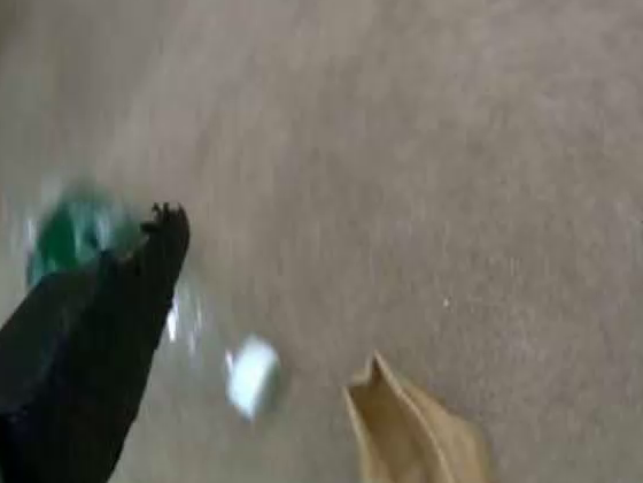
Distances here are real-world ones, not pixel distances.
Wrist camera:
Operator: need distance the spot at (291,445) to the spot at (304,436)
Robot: 9 millimetres
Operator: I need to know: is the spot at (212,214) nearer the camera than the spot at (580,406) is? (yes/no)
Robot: no
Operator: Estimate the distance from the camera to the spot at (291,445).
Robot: 342 millimetres
